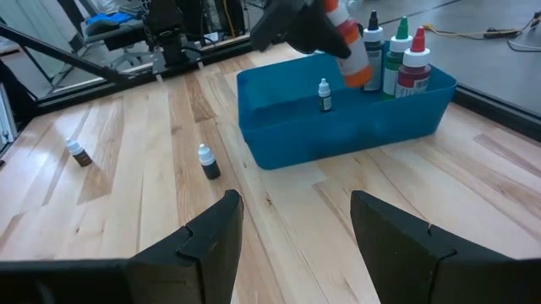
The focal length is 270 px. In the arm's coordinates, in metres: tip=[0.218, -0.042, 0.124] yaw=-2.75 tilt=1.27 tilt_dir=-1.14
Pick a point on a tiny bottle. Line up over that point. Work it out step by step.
Tiny bottle: pixel (325, 93)
Going straight down, the gripper lands: below the picture
Offset right in the picture ≈ 0.057 m
Offset up in the picture ≈ 0.310 m
Picture right, in the arm's axes = (cos(yaw), sin(yaw)) = (cos(-2.75), sin(-2.75)) = (-0.924, -0.382)
Picture up, in the arm's axes = (-sin(yaw), cos(yaw)) = (0.382, -0.924)
Move = offset right · picture right + offset up · picture up = 0.057 · (-0.924, -0.382) + 0.310 · (0.382, -0.924) = (0.066, -0.308) m
Target = tip + move = (0.218, -0.042) + (0.066, -0.308) = (0.284, -0.350) m
Length of the move = √(0.066² + (-0.308)²) = 0.315 m
Lined up to begin with (within 0.02 m)? 0.315 ≥ 0.02, so no
